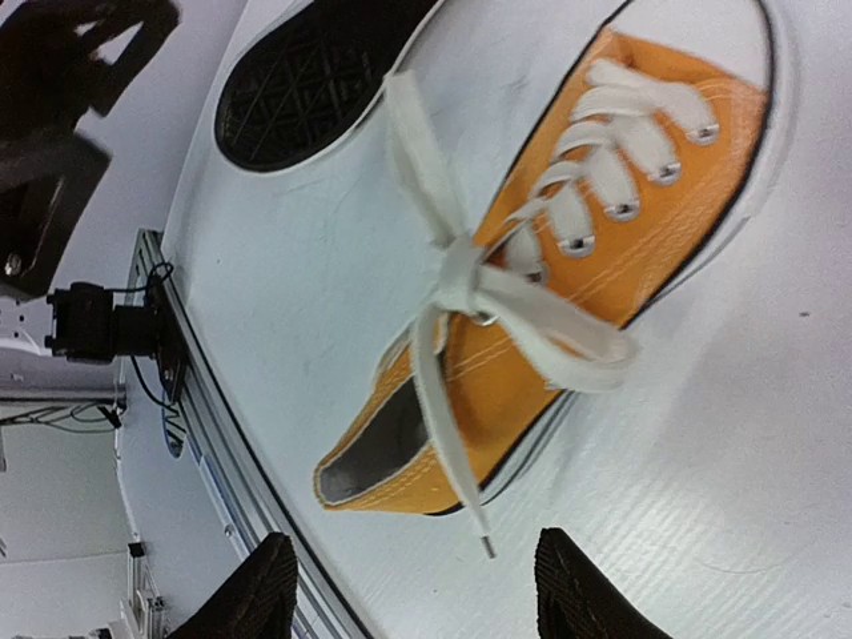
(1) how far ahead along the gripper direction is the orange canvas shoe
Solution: 5.6 cm
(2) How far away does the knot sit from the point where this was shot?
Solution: 12.2 cm
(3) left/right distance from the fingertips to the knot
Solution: 1.0 cm to the right
